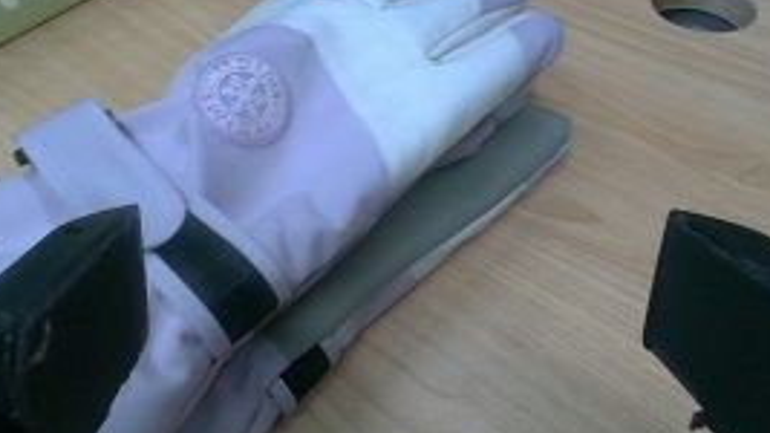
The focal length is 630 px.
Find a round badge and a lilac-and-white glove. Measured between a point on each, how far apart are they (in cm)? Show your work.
Round badge: at (243, 90), depth ≈ 18.6 cm
Lilac-and-white glove: at (315, 108), depth ≈ 19.3 cm
Difference in the image plane ≈ 2.2 cm
Depth difference = 19.3 − 18.6 = 0.7 cm
Distance = √(difference in the image plane² + depth difference²) = √(2.2² + 0.7²) = 2.3 cm
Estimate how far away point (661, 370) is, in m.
0.199
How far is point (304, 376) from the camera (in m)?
0.192
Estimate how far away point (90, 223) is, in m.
0.086
